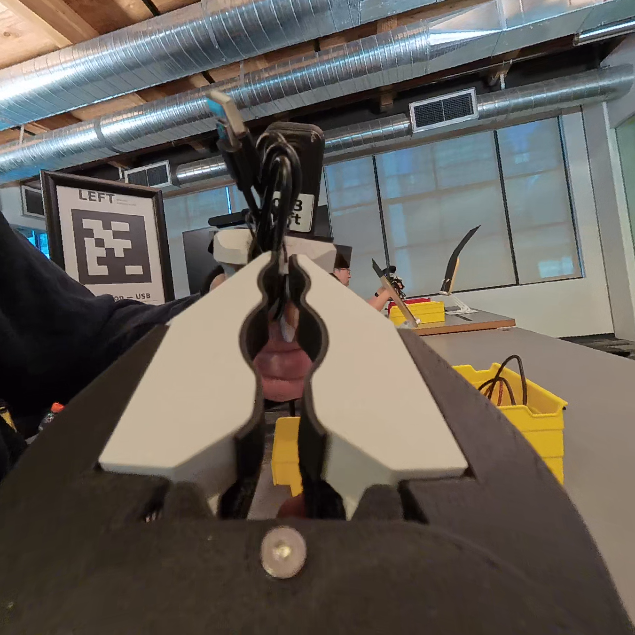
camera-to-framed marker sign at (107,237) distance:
73.5 centimetres
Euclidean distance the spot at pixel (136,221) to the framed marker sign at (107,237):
7.5 centimetres
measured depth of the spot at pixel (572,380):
85.4 centimetres
